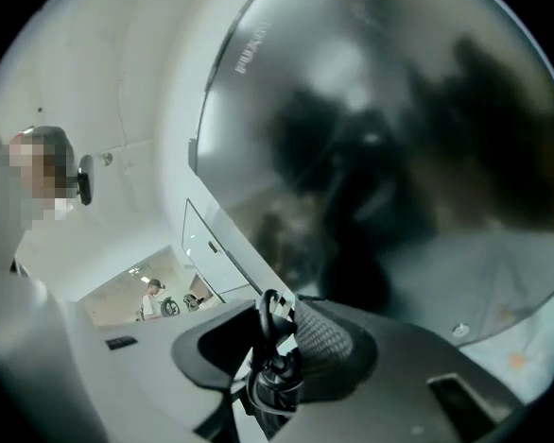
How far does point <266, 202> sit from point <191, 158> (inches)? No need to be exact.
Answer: My estimate is 6 in.
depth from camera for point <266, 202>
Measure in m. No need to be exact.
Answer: Approximately 0.15 m.
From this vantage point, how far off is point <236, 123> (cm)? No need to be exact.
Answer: The camera is 12 cm from point <236, 123>.
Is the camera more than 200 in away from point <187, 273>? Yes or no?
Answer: no
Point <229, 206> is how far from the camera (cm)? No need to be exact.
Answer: Around 20 cm.
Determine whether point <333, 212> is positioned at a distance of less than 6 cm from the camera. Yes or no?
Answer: no
